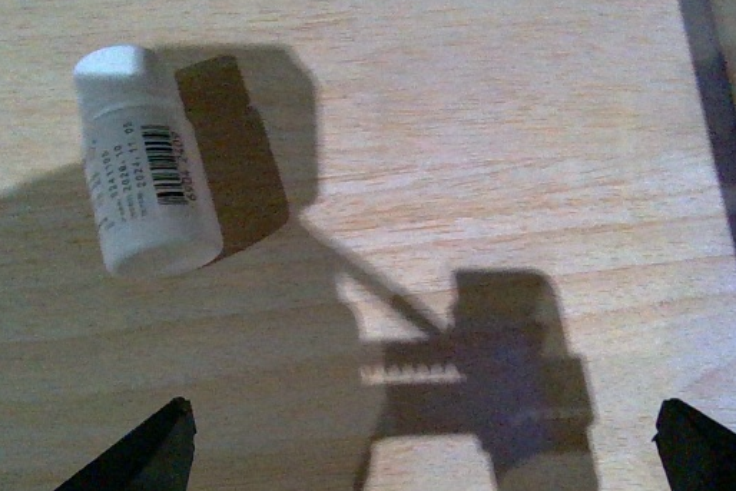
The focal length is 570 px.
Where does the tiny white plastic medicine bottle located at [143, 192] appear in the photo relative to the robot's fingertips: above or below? Above.
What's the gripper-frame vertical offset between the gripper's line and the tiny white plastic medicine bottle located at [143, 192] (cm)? Up by 2.4 centimetres.
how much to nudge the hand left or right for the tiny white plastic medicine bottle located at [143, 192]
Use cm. Left by 6.2 centimetres.
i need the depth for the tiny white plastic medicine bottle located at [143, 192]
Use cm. Roughly 13.3 centimetres.
